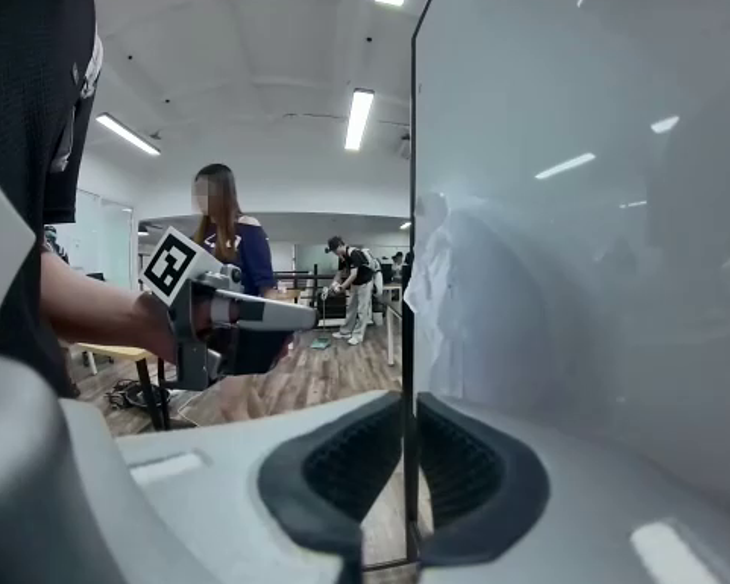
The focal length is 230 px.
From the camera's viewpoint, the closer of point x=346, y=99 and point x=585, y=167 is point x=585, y=167.
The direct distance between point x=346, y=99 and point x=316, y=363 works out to 367.2 cm.
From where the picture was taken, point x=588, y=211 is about 8.3 cm away.
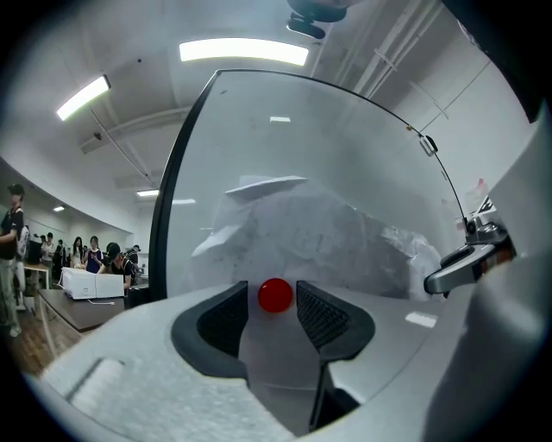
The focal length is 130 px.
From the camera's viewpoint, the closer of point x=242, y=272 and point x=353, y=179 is point x=242, y=272.
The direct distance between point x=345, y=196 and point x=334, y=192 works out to 1.8 cm.
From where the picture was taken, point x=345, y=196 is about 16.4 cm away.
